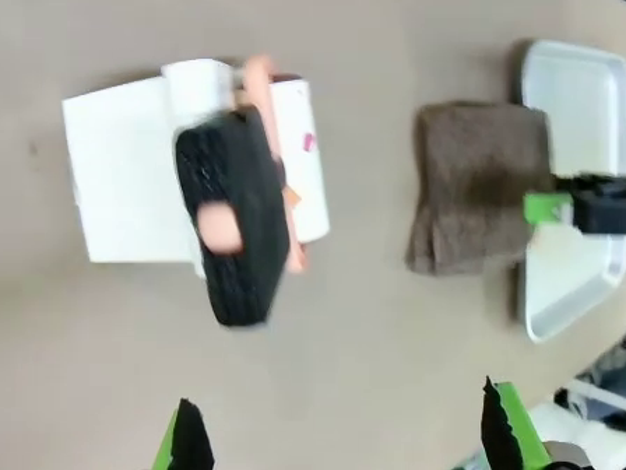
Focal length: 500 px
Query: For this image, determine the depth of the point at [0, 432].
Result: Its depth is about 27.8 cm.
Query: For this image, determine the depth of the point at [493, 427].
Result: Its depth is about 12.3 cm.
Query: For this image, determine the depth of the point at [485, 83].
Result: Its depth is about 48.1 cm.
Query: For this image, determine the depth of the point at [417, 346].
Result: Its depth is about 48.6 cm.
Query: For this image, determine the depth of the point at [263, 277].
Result: Its depth is about 20.0 cm.
Query: For this image, determine the depth of the point at [502, 375].
Result: Its depth is about 59.1 cm.
Query: what's the real distance the point at [154, 160] to the point at [493, 427]
Result: Roughly 21.5 cm.
Query: Given 10 cm, is the point at [154, 160] nearer the camera than that? Write 1 for yes and 0 for no.
Result: 0
